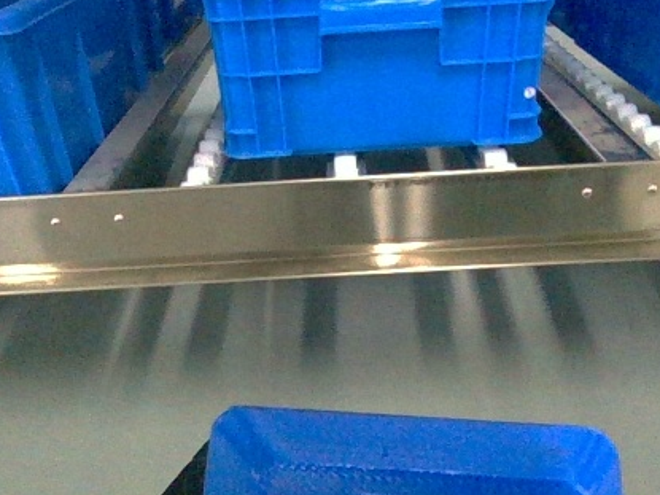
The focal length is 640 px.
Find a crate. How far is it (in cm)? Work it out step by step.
Pixel: (372, 35)
Edge pixels: (214, 40), (544, 20)
Apparent size = √((544 - 214)² + (40 - 20)²) = 331 px
True size ≈ 29.7 cm
Distance from the camera = focal length × true size / apparent size = 640 × 29.7 / 331 = 57.4 cm
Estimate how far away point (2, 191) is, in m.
0.577
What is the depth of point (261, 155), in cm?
64.0
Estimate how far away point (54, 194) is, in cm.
57.0
